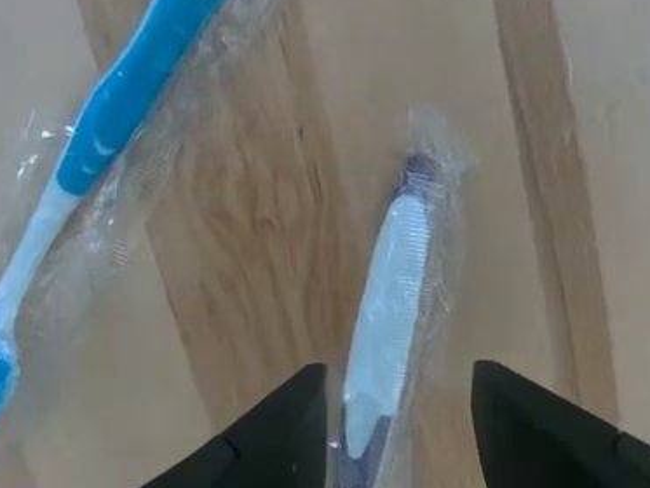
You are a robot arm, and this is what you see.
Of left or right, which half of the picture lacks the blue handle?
right

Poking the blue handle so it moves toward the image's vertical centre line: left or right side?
left

